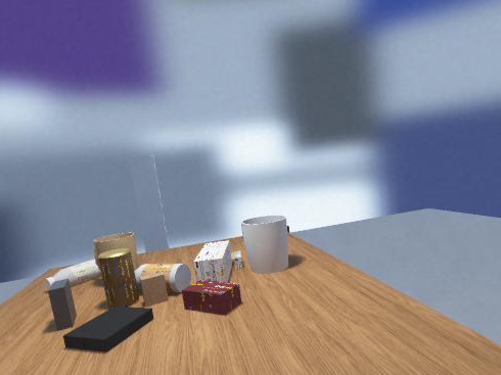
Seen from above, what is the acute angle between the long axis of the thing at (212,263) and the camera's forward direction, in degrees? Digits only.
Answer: 2
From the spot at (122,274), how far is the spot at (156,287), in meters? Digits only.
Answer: 0.08
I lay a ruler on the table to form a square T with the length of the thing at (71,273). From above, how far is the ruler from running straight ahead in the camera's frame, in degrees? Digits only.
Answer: 55
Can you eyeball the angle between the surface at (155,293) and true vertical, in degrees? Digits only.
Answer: 0
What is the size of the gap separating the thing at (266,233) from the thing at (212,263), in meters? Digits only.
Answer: 0.05
